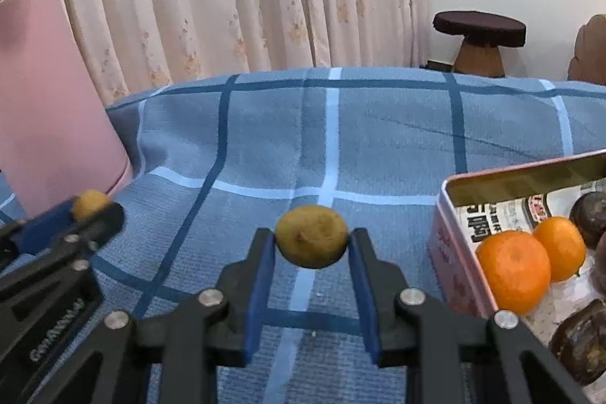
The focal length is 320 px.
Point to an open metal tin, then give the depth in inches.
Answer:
(571, 167), 6.8 inches
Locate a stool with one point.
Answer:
(478, 33)
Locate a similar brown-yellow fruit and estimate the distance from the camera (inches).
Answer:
(312, 237), 4.5 inches
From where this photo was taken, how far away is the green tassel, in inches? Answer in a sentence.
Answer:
No green tassel in view, so I can't say.
